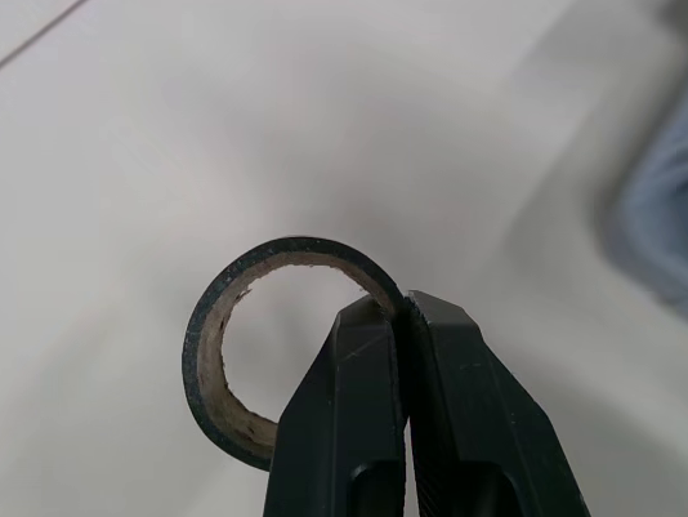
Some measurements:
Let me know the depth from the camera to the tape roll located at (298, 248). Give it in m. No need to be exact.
Maybe 0.09 m.
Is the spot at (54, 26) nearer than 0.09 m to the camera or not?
No.
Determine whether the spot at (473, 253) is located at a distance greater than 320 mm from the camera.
No.
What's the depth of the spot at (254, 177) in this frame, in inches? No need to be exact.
6 in, roughly.
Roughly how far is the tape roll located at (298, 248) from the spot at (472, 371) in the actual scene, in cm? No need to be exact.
Around 3 cm, point to point.
